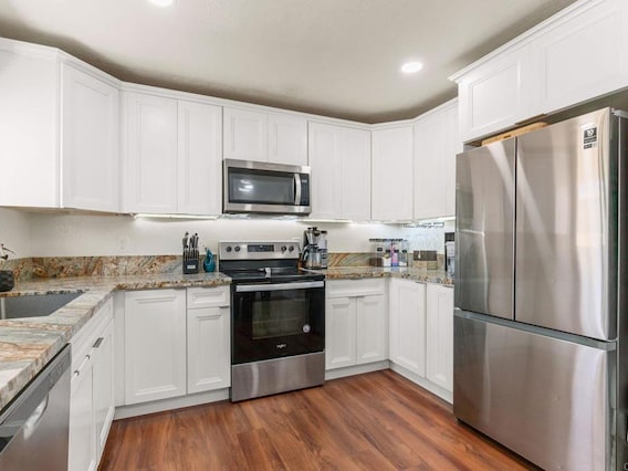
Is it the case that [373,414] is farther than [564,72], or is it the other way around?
[373,414]

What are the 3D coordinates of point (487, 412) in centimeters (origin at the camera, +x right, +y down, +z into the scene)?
(104, 107, 213)

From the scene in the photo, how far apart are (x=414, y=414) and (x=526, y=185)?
67.3 inches

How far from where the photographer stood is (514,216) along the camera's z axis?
196 centimetres

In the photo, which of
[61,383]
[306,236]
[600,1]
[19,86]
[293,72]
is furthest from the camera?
[306,236]

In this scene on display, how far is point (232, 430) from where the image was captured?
225 centimetres

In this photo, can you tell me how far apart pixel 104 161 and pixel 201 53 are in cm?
103

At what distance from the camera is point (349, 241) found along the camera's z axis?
148 inches

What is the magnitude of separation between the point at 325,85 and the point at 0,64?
216cm

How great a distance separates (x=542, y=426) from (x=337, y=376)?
1615 millimetres

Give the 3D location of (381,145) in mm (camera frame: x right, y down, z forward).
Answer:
(676, -901, 3482)

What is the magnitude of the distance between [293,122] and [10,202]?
2162 mm

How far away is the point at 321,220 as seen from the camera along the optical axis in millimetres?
3421

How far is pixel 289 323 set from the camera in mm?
2816

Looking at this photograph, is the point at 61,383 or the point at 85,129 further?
the point at 85,129

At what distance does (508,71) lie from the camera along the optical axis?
7.00 ft

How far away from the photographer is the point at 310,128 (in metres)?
3.24

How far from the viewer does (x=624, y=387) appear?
1.61 metres

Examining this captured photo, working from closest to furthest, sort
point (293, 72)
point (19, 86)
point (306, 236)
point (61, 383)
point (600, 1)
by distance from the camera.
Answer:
point (61, 383) < point (600, 1) < point (19, 86) < point (293, 72) < point (306, 236)

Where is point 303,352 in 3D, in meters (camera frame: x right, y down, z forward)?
(-0.09, 0.96, 2.86)

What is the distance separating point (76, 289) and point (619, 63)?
9.92 ft

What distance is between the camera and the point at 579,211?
1.68 meters

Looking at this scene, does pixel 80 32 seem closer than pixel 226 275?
Yes
